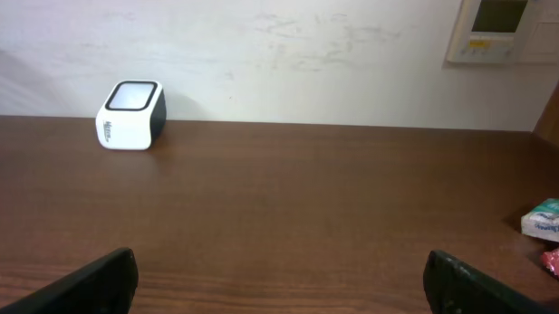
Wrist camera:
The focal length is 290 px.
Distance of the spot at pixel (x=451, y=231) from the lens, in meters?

0.360 m.

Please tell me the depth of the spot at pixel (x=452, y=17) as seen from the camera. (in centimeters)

53.5 cm.

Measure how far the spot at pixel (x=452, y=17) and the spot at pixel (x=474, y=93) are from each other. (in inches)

6.6 in.

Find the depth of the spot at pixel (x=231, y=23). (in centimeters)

54.1 cm.

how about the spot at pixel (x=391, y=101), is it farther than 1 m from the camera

Nope.

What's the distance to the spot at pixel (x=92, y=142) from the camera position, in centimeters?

53.1 cm.

